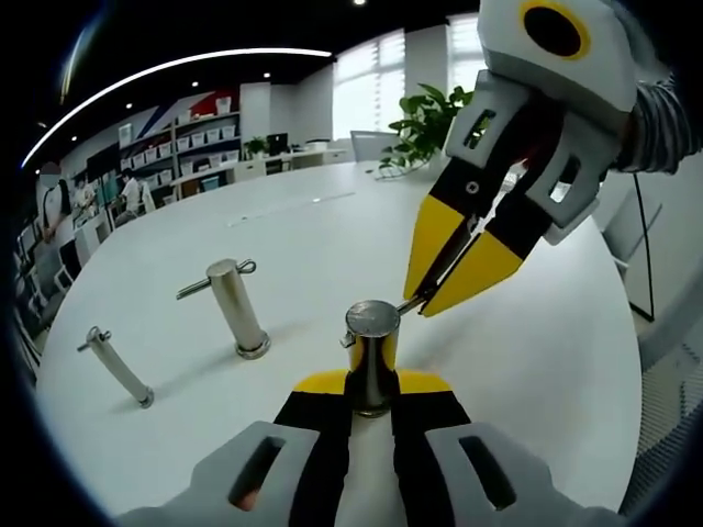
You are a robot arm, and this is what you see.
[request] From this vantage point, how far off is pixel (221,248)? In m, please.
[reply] Approximately 0.281 m
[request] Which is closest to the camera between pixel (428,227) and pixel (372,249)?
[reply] Pixel (428,227)
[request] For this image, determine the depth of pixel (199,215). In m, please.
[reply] Approximately 0.441 m
